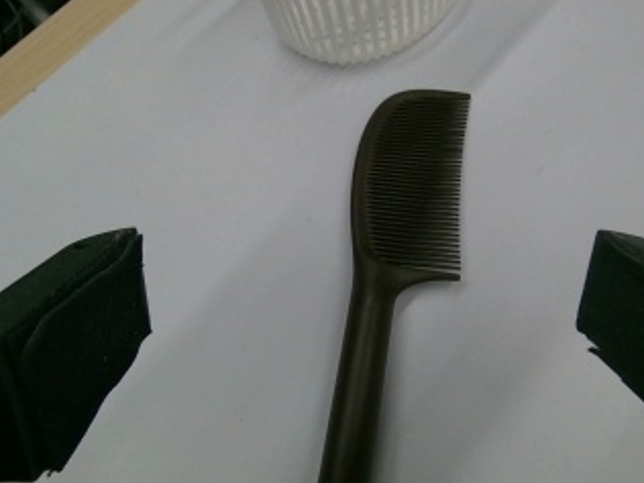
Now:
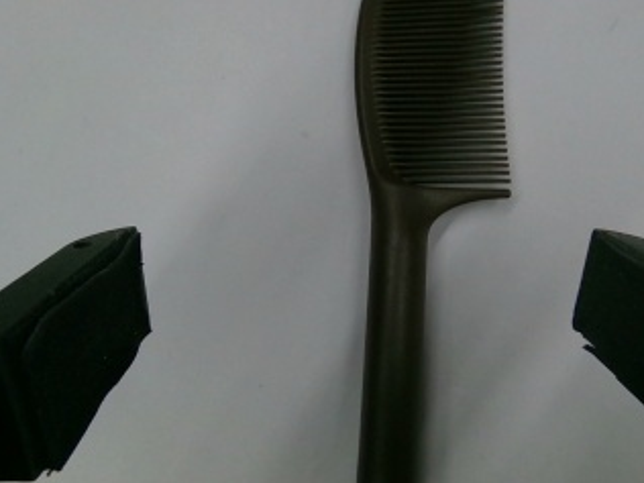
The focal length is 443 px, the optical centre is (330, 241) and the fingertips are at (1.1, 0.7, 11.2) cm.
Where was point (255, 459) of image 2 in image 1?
out of view
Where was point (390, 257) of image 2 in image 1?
[363, 314]
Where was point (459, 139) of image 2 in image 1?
[425, 234]
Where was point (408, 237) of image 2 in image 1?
[380, 300]
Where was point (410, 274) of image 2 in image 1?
[379, 328]
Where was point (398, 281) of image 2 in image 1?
[369, 332]
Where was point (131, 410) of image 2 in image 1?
[119, 434]
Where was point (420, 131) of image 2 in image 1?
[396, 224]
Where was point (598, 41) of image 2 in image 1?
[528, 182]
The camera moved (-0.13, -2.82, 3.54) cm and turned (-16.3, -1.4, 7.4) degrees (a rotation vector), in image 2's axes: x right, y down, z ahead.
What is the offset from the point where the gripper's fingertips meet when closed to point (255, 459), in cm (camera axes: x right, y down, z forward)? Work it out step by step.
In image 1: out of view, so can't triangulate
Depth ≈ 15.2 cm
Right of the camera = (x - centre x) · depth / focal length = (255 - 330) · 15.2 / 443 = -2.6 cm
Down from the camera = (y - centre y) · depth / focal length = (459 - 241) · 15.2 / 443 = 7.5 cm
From the fingertips = (right, down, depth) - fingertips = (-2.6, 7.5, 15.2) - (1.1, 0.7, 11.2) = (-3.7, 6.8, 4.0) cm
Between the fingers? no
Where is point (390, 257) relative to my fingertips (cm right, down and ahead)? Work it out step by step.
In image 1: (363, 314)
Lens distortion: small
Without the rotation = (363, 314) rotated by (16.3, 1.4, -7.4) degrees = (375, 182)
Parallax in y = 182 - 257 = -75 px
Pixels from centre = 182 - 241 = -59 px
Depth = (focal length · move down - pixels from centre · move ahead) / parallax = (443 · (-2.82) - (-59) · 3.54) / (-75) = (-1249.26 - (-208.86)) / (-75) = -1040.4 / (-75) = 13.9 cm
Right of the camera = (x - centre x) · depth / focal length = (390 - 330) · 13.9 / 443 = 1.9 cm
Down from the camera = (y - centre y) · depth / focal length = (257 - 241) · 13.9 / 443 = 0.5 cm
From the fingertips = (right, down, depth) - fingertips = (1.9, 0.5, 13.9) - (1.1, 0.7, 11.2) = (0.8, -0.2, 2.7) cm
Between the fingers? no
